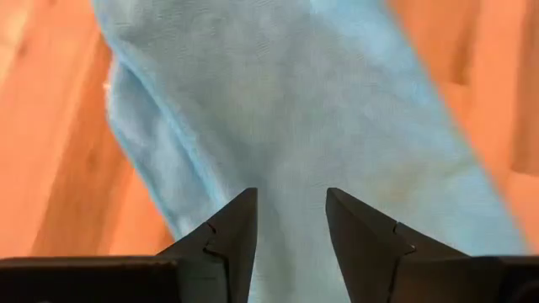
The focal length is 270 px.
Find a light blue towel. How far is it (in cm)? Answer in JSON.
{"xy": [274, 98], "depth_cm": 18.9}
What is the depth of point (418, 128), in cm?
20.0
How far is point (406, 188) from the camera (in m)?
0.194
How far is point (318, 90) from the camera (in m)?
0.193
